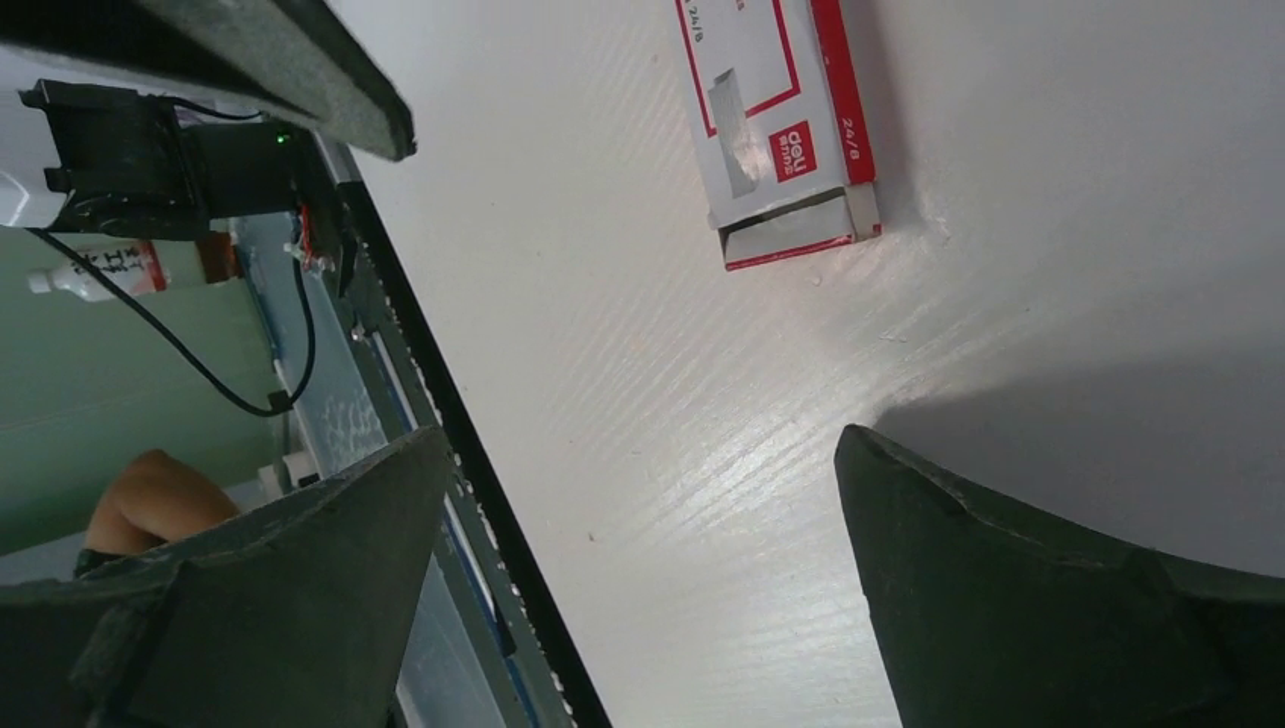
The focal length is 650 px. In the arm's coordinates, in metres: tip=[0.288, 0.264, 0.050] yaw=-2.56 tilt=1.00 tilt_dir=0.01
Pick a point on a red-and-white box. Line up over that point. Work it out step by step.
Red-and-white box: pixel (773, 102)
Spot straight below the gripper: (759, 392)
Offset right in the image ~ 0.009 m
Offset up in the image ~ 0.072 m
Image right, in the arm's axes = (cos(yaw), sin(yaw)) = (cos(-2.56), sin(-2.56)) = (-0.836, -0.549)
Image up, in the arm's axes = (-sin(yaw), cos(yaw)) = (0.549, -0.836)
Move = offset right * image right + offset up * image up = 0.009 * (-0.836, -0.549) + 0.072 * (0.549, -0.836) = (0.032, -0.065) m
Goal = tip + move = (0.288, 0.264) + (0.032, -0.065) = (0.320, 0.199) m
Length of the move = sqrt(0.032**2 + (-0.065)**2) = 0.072 m
Lined up before the move (within 0.02 m)? 0.072 >= 0.02, so no
